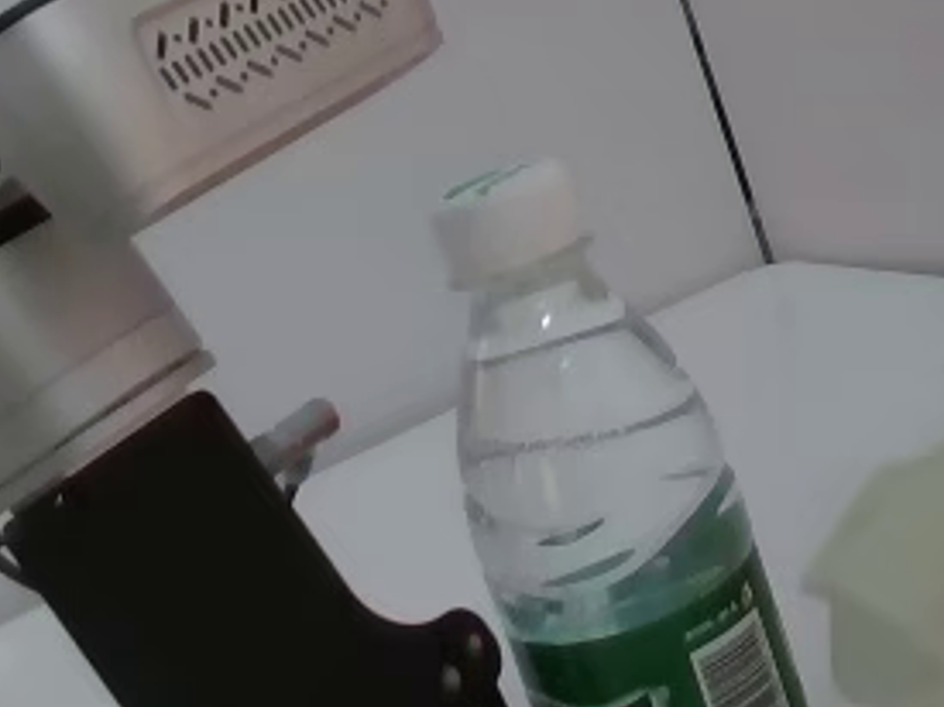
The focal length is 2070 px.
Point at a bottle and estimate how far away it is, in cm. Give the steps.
Position in the image: (605, 509)
Edges: (491, 590), (741, 507)
Apparent size = sqrt((741 - 491)^2 + (590 - 507)^2) = 263 px
Real size ≈ 5.9 cm
Distance = focal length * real size / apparent size = 2070 * 5.9 / 263 = 46.4 cm
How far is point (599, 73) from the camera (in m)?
1.01
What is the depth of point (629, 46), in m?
1.02
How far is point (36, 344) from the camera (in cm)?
38.4
